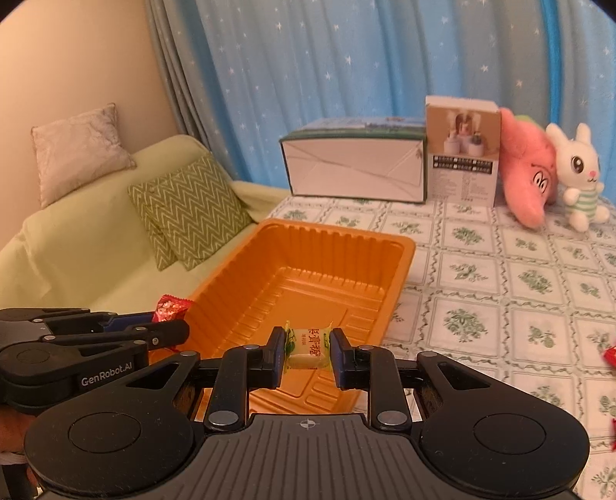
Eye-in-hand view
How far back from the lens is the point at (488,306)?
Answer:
Roughly 11.5 inches
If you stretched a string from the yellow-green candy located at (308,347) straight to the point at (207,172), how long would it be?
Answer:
Roughly 45.1 inches
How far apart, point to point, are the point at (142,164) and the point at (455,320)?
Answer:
Roughly 48.9 inches
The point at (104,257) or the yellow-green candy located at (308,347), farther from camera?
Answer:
The point at (104,257)
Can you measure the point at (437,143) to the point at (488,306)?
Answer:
Roughly 11.3 inches
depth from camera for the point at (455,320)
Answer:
Roughly 11.5 inches
